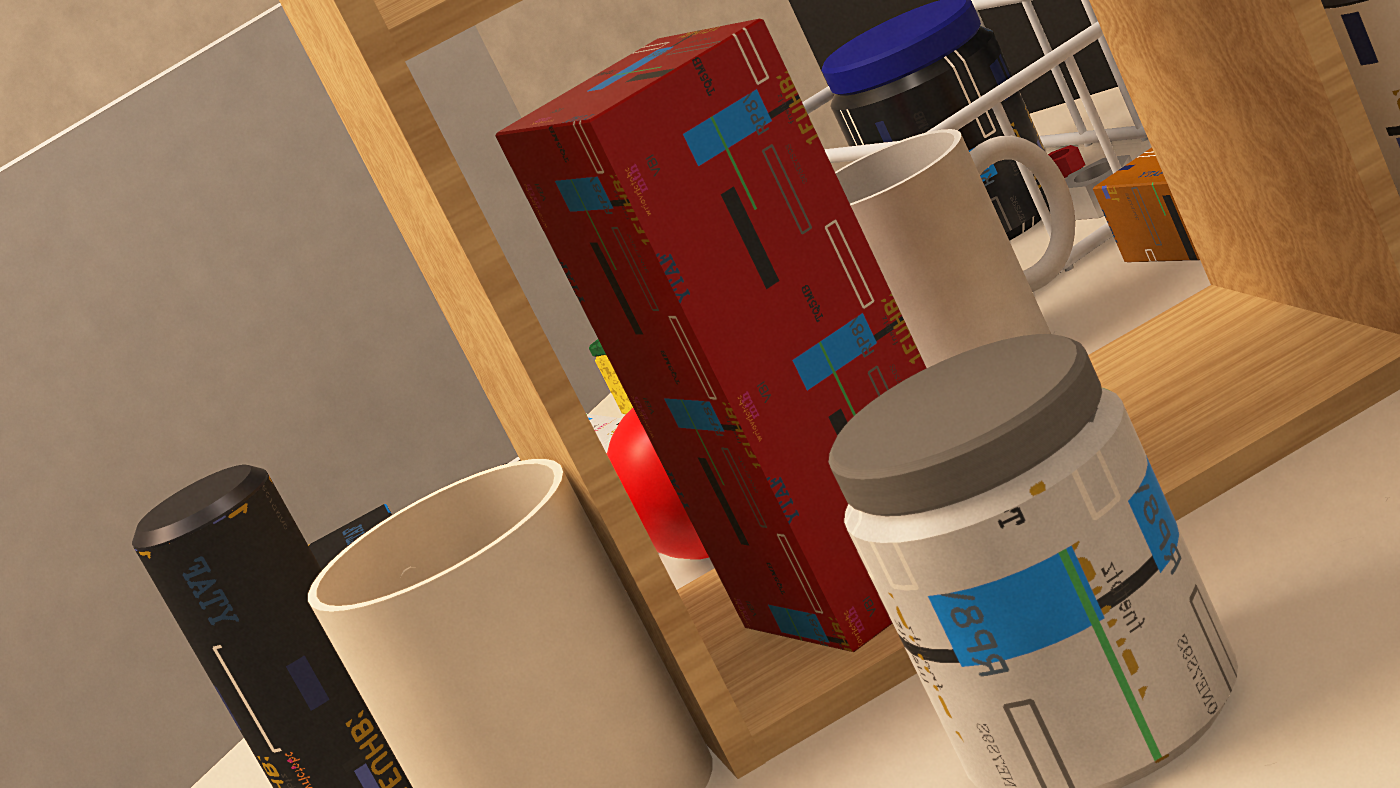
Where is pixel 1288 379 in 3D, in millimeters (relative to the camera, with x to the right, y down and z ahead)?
(203, -5, 863)

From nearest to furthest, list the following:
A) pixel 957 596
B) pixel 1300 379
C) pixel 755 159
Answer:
pixel 957 596 < pixel 755 159 < pixel 1300 379

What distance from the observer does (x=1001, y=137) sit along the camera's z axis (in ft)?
3.410

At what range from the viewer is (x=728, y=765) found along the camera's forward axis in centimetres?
80.1

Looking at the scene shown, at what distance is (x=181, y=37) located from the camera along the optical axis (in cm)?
392.3

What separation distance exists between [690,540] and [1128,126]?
44.8 centimetres

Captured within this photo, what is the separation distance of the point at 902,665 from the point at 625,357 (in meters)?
0.138

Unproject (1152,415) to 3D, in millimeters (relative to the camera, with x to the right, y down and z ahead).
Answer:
(161, 8, 889)

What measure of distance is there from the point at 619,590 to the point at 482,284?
0.370 feet

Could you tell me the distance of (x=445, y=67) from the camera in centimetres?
156.4

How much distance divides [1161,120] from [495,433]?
0.672m

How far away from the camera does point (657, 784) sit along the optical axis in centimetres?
78.4

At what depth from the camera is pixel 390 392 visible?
147.1 cm

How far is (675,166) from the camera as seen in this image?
780 mm

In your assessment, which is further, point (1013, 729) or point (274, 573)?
point (274, 573)

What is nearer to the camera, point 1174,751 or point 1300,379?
point 1174,751

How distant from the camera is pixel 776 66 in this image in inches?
31.37
